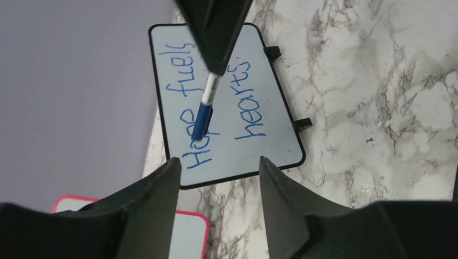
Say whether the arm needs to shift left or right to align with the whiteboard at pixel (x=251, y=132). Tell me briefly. To grasp the whiteboard at pixel (x=251, y=132), the jaws have to slide right.
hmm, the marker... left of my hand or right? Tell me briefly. Aligning the TCP with the marker requires a shift to the left.
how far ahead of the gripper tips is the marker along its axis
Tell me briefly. The marker lies ahead of the gripper tips, along the gripper axis, by 0.068 metres.
